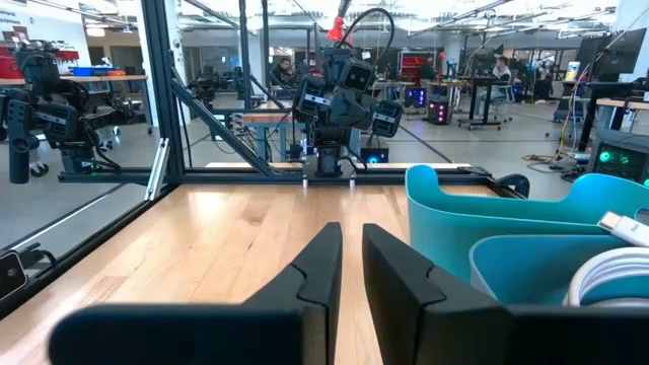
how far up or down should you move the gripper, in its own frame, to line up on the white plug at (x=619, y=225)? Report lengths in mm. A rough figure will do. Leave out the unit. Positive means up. -71
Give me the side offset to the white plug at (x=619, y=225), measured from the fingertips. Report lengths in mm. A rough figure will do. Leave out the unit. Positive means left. -228
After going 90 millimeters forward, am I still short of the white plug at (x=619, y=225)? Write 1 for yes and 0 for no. 1
